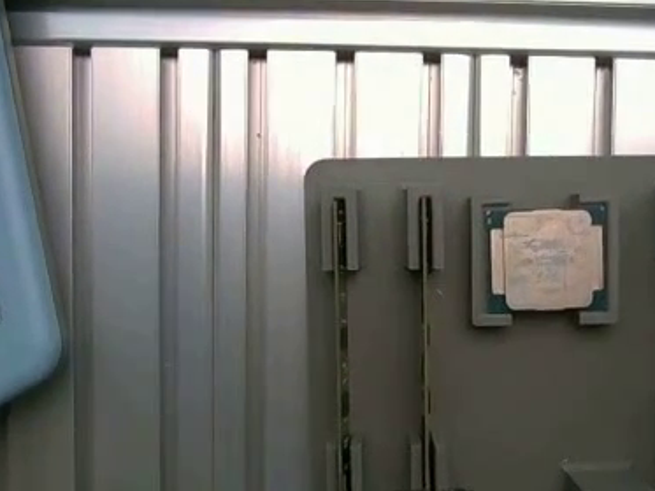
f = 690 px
Relative to the camera, the surface at (88, 214) sits at a depth of 33 cm.
In this image, the depth of the surface at (58, 244) is roughly 33 cm.
The scene depth at the surface at (596, 253) is 29 cm.
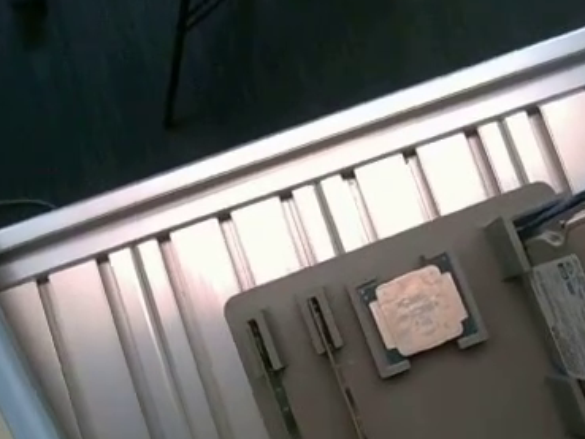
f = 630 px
Relative to the camera, the surface at (149, 124) sits at a depth of 128 cm.
In this image, the depth of the surface at (581, 56) is roughly 39 cm.
The scene depth at the surface at (91, 298) is 38 cm.
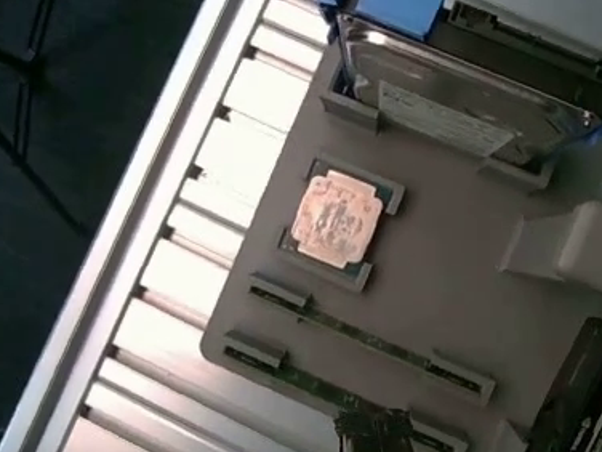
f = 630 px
Relative to the camera, the surface at (573, 385) sits at a depth of 30 cm.
In this image, the depth of the surface at (42, 196) is roughly 127 cm.
The scene depth at the surface at (474, 60) is 21 cm.
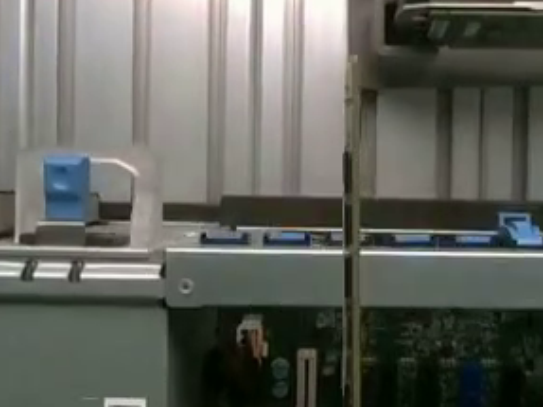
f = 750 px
Relative to the camera, the surface at (523, 158) sits at a depth of 38 cm.
In this image, the depth of the surface at (315, 178) is roughly 39 cm.
The scene depth at the surface at (519, 146) is 38 cm.
